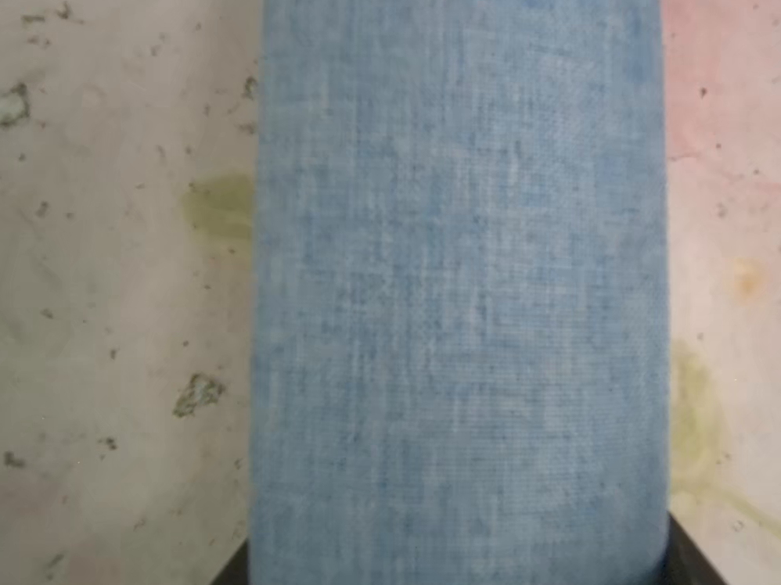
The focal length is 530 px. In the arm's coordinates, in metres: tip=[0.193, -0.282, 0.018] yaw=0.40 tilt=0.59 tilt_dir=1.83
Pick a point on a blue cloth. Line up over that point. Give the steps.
Blue cloth: pixel (463, 327)
Spot straight below the gripper: (462, 538)
Gap right in the picture: about -0.002 m
Gap up in the picture: about 0.037 m
Picture right, in the arm's axes = (cos(yaw), sin(yaw)) = (cos(0.40), sin(0.40)) = (0.921, 0.389)
Picture up, in the arm's axes = (-sin(yaw), cos(yaw)) = (-0.389, 0.921)
Move = gap right * picture right + gap up * picture up = -0.002 * (0.921, 0.389) + 0.037 * (-0.389, 0.921) = (-0.016, 0.033) m
Target = tip + move = (0.193, -0.282) + (-0.016, 0.033) = (0.177, -0.249) m
Distance to move = sqrt((-0.016)^2 + 0.033^2) = 0.037 m
Lined up to begin with (within 0.02 m)? 0.037 >= 0.02, so no
